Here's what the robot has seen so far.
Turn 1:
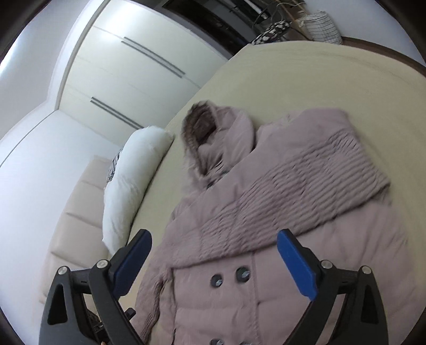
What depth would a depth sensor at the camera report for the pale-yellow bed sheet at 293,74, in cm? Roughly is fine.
38
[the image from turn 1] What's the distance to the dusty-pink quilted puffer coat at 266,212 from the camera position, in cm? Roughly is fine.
20
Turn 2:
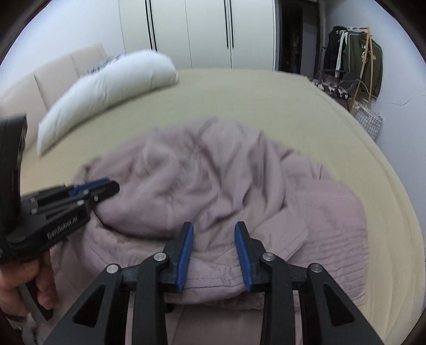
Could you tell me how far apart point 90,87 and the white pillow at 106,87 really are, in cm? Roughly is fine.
9
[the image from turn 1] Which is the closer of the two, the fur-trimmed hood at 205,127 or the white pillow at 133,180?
fur-trimmed hood
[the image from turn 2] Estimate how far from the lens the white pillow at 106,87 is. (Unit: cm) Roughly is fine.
53
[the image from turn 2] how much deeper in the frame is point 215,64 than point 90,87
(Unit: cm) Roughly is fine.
102
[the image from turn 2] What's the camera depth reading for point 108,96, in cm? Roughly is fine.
56
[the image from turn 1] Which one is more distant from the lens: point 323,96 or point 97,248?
point 97,248
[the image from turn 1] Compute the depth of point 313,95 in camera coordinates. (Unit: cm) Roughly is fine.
30
